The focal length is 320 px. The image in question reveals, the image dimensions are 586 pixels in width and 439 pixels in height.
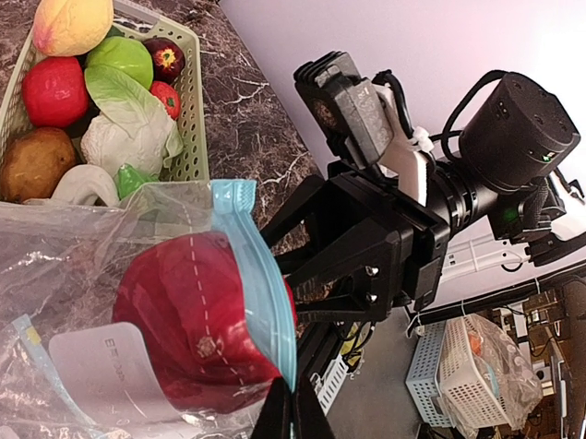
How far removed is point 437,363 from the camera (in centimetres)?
65.0

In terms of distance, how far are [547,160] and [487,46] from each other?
1.706 ft

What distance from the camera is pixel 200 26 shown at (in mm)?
529

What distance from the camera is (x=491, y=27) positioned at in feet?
1.503

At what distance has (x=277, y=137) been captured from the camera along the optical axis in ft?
1.952

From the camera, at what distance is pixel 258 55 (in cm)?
70.1

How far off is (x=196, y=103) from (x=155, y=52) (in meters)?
0.082

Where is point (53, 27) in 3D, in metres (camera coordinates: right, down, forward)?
(-0.197, -0.161, 0.176)

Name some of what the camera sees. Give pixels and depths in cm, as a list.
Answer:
- tiny green light (508, 216): 21.0 cm

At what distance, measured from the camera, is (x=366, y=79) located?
0.125m

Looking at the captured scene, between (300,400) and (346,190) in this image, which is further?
(346,190)

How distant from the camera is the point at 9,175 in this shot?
0.178 meters

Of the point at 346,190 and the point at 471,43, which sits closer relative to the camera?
the point at 346,190

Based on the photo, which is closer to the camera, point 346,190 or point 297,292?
point 297,292

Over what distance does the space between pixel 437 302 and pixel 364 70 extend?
60.0cm

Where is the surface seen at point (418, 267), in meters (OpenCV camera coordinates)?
(0.066, 0.025, 0.156)

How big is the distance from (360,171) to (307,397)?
0.498 feet

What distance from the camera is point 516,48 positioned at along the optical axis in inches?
17.74
